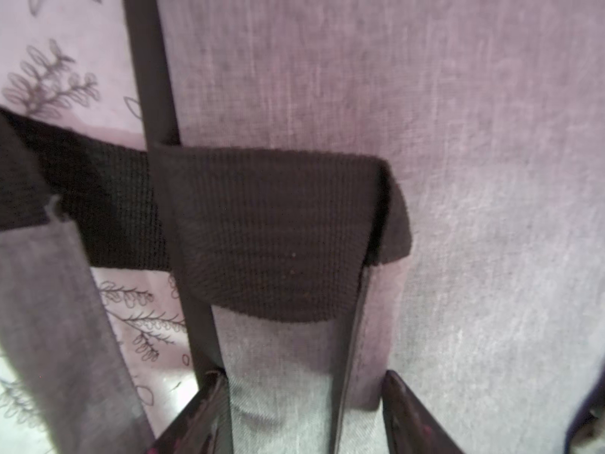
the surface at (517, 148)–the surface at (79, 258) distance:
13.2 cm
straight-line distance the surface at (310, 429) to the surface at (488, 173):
10.3 cm
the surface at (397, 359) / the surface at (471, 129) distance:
7.6 cm
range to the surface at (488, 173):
7.8 cm
